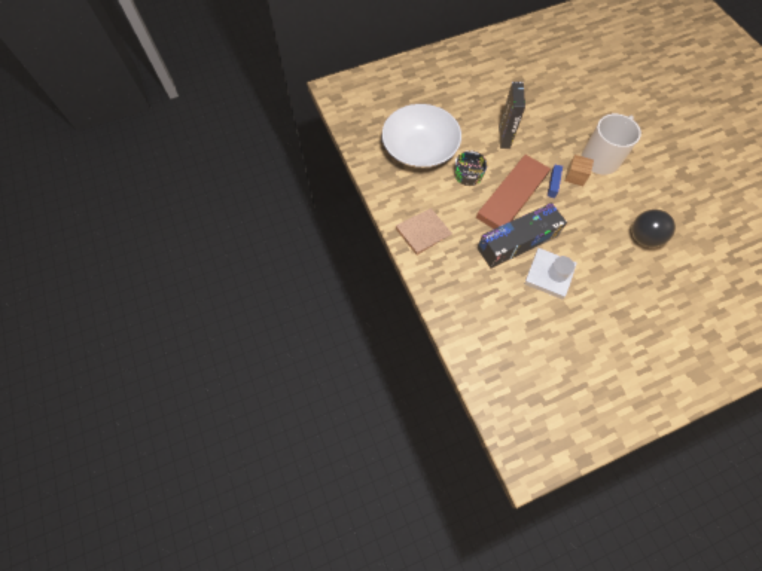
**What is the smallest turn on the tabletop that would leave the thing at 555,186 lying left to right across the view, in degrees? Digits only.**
74

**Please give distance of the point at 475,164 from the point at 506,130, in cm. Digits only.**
9.1

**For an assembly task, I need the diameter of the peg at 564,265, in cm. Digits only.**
3.8

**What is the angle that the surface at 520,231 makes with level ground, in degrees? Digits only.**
0

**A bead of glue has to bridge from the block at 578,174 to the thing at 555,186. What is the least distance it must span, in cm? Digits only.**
1.3

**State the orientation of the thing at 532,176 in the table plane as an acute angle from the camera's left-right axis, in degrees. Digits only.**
52

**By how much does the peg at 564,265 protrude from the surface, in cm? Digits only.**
3.3

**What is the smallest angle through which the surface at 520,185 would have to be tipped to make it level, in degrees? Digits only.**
0

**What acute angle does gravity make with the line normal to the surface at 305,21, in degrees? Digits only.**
90

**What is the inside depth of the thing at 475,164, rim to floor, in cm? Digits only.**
2.8

